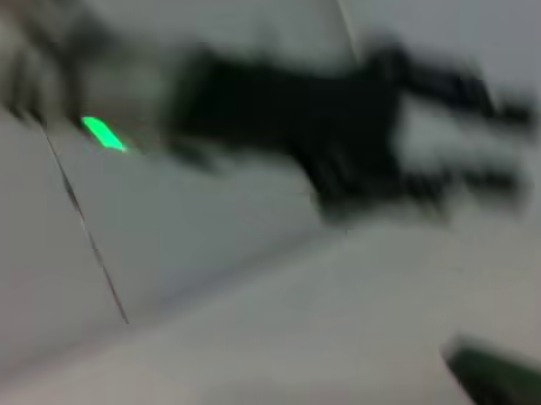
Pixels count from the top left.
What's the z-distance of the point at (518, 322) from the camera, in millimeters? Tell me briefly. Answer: In camera coordinates, the point at (518, 322) has a depth of 522 millimeters.
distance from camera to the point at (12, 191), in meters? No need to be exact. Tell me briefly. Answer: The point at (12, 191) sits 0.78 meters from the camera.
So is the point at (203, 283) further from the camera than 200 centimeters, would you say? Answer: No
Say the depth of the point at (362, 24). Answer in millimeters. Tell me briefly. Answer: The z-distance from the camera to the point at (362, 24) is 736 millimeters.
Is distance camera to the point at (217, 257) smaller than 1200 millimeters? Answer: Yes
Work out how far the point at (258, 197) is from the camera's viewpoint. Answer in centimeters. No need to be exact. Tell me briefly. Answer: The camera sees the point at (258, 197) at a depth of 88 centimeters.
